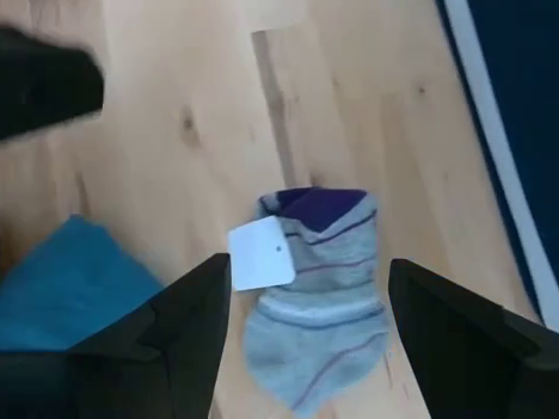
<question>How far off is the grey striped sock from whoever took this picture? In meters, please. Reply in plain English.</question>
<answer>Close to 0.198 metres.</answer>
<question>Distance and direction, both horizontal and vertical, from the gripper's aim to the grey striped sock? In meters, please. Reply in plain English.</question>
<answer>I'd say 0.010 metres right and 0.059 metres down.</answer>
